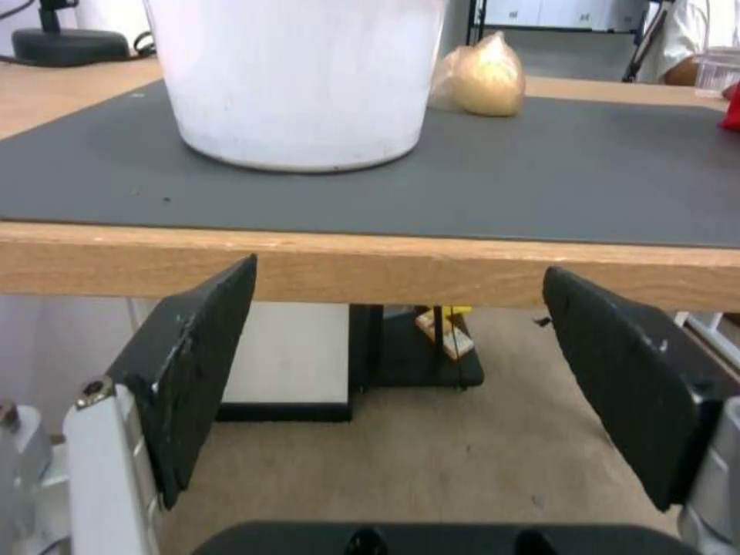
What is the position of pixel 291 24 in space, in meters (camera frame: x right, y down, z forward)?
(-0.040, -0.101, 0.197)

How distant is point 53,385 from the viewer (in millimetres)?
1013

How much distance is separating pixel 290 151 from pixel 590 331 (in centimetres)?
18.2

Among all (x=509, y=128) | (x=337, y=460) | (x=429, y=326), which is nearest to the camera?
(x=509, y=128)

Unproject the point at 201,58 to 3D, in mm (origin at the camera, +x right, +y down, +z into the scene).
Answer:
(-94, -93, 211)

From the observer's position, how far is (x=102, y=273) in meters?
0.18

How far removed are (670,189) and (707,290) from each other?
0.09 meters

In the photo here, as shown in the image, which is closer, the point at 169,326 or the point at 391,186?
the point at 169,326

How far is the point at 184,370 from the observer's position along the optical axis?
0.08 meters

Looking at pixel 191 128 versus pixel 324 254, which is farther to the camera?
pixel 191 128

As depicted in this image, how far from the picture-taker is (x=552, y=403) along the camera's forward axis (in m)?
1.22

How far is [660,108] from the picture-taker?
53.7 cm

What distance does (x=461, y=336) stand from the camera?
1.30 metres

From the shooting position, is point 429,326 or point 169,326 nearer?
point 169,326

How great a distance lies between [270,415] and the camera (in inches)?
43.57

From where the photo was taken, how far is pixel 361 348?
1.22 m

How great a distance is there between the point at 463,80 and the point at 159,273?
332 mm

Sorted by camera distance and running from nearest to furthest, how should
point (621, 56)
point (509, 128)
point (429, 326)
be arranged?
point (509, 128), point (429, 326), point (621, 56)

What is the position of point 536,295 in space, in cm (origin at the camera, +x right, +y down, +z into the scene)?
(8.5, 0.6, 18.9)

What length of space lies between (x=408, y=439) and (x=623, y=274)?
0.95 m

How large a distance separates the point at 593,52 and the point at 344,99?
131.91 inches

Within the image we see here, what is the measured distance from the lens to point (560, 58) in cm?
283.6

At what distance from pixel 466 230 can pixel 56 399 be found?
4.137ft
